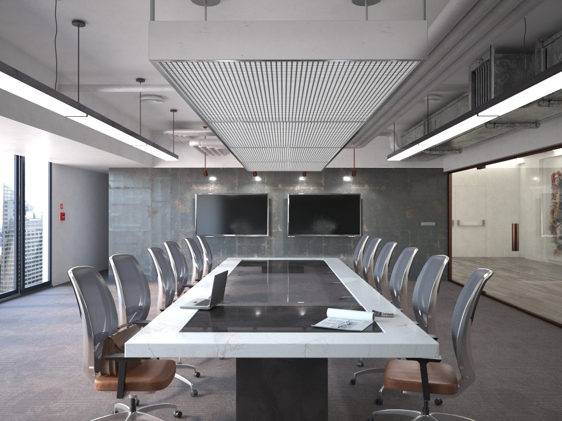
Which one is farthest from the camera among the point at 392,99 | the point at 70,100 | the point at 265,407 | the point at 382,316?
the point at 392,99

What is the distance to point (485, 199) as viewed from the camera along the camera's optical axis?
351 inches

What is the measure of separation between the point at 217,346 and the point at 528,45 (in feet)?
15.3

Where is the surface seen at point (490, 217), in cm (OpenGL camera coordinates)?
(375, -12, -871)

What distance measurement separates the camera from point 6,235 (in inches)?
338

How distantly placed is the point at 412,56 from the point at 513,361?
392cm

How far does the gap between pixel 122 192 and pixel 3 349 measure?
5.82 m

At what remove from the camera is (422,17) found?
2.39m

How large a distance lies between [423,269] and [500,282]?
15.2 ft

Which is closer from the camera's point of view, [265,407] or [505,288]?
[265,407]

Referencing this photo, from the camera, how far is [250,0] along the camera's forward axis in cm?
415

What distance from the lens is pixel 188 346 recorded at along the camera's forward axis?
116 inches

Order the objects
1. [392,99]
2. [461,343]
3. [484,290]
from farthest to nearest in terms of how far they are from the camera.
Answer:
[484,290]
[392,99]
[461,343]

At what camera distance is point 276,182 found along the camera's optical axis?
35.8 feet

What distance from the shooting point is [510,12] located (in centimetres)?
315

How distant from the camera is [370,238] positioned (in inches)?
429

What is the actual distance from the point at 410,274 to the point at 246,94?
8609 mm

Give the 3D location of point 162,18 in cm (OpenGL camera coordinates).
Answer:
(-111, 179, -453)

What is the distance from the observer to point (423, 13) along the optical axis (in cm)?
239

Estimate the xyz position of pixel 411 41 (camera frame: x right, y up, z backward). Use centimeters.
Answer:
(64, 83, -239)

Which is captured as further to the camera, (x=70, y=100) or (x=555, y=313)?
(x=555, y=313)

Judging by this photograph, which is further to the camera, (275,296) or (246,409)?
(275,296)

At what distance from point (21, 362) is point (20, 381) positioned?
630 millimetres
